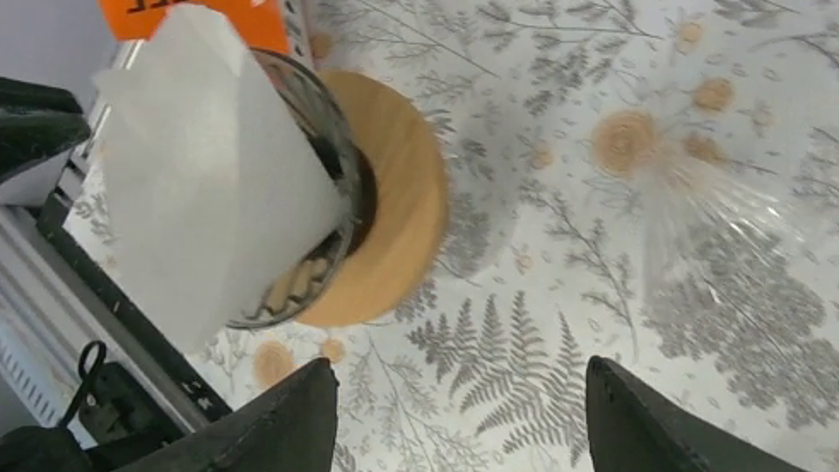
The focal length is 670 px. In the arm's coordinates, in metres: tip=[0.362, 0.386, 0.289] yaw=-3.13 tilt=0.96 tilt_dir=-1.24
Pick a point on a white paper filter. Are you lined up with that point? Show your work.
White paper filter: at (221, 195)
Going straight down, the gripper lands at: (650, 328)
Offset right in the picture ≈ -0.104 m
Offset up in the picture ≈ 0.053 m
Picture right, in the arm's axes = (cos(yaw), sin(yaw)) = (cos(-3.13), sin(-3.13)) = (-1.000, -0.012)
Picture up, in the arm's axes = (-sin(yaw), cos(yaw)) = (0.012, -1.000)
Move = offset right · picture right + offset up · picture up = -0.104 · (-1.000, -0.012) + 0.053 · (0.012, -1.000) = (0.105, -0.052) m
Goal = tip + move = (0.362, 0.386) + (0.105, -0.052) = (0.467, 0.334) m
Length of the move = √(0.105² + (-0.052)²) = 0.117 m
Lined up (within 0.02 m)? 0.117 ≥ 0.02, so no
